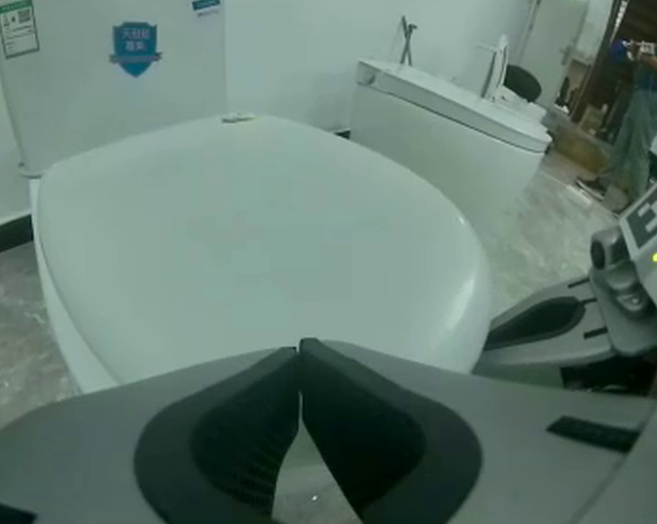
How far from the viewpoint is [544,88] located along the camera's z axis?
138.57 inches

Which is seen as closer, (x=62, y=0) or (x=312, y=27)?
(x=62, y=0)

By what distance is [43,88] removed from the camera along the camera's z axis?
0.199 metres

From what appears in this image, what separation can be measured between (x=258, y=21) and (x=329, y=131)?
66.0 centimetres

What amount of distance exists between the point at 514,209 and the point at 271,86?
4.460 feet

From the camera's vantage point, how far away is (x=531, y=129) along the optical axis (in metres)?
0.692

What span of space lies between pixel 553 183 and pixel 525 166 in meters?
1.706

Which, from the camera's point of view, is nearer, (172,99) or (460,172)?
(172,99)

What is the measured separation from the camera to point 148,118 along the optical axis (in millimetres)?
325

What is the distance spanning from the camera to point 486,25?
186.6 cm

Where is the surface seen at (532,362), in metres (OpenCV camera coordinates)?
(0.112, 0.059, 0.141)

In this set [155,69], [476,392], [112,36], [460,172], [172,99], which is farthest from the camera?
[460,172]

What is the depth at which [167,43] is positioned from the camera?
27.8 centimetres

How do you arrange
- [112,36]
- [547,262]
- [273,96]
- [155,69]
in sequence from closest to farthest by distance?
[112,36], [155,69], [273,96], [547,262]

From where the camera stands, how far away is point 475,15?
1633 millimetres

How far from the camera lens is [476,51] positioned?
4.200ft

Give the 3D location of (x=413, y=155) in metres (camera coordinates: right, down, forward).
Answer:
(0.284, -0.339, 0.869)

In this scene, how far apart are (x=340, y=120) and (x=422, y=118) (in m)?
0.632

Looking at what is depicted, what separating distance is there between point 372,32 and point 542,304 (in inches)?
55.03

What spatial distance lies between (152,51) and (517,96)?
2533 millimetres

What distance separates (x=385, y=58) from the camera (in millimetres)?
1239

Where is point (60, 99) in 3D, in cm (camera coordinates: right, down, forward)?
(-33.4, -19.1, 22.2)

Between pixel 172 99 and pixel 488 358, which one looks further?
pixel 172 99
